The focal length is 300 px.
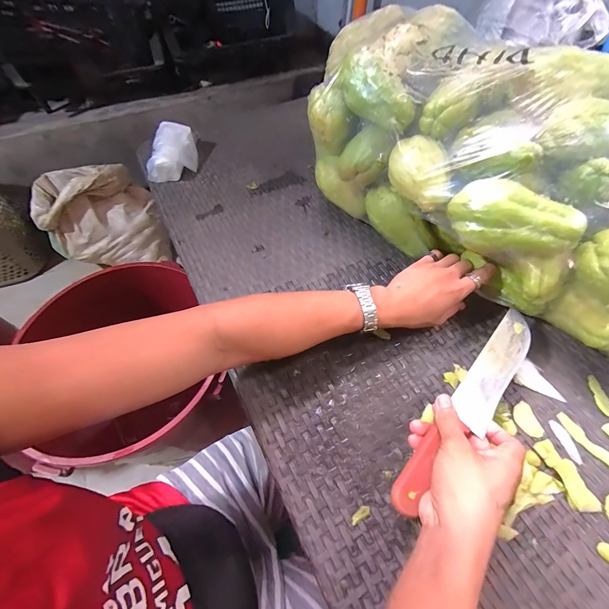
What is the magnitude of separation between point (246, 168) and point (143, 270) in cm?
34.5

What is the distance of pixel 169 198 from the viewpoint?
1.951 ft

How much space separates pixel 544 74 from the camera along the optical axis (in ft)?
1.14

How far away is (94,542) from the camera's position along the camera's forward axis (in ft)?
0.73

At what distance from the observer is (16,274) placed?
4.000 feet

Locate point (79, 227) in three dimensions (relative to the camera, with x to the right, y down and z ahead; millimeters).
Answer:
(-845, -291, 1124)

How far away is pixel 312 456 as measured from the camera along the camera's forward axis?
360 mm

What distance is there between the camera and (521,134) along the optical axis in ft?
1.14

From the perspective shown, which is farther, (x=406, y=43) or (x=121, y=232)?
(x=121, y=232)

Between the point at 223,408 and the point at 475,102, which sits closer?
the point at 475,102

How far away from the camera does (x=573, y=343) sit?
43.4cm

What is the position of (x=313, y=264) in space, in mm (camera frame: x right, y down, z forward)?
(16, -69, 519)

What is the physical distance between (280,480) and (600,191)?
18.55 inches

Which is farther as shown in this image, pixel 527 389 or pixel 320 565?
pixel 527 389

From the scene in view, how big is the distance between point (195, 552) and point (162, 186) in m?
0.64

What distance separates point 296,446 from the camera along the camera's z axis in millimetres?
366

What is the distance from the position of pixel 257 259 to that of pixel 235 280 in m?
0.06

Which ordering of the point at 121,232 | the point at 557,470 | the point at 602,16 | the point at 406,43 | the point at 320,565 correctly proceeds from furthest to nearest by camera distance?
the point at 121,232 → the point at 602,16 → the point at 406,43 → the point at 557,470 → the point at 320,565

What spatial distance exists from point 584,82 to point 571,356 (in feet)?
1.12

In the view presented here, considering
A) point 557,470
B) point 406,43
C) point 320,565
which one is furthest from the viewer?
point 406,43

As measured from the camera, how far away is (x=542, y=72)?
1.142 ft

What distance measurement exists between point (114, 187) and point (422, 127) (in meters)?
1.21

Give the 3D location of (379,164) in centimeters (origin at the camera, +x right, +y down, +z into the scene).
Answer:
(10.8, -20.1, 43.1)
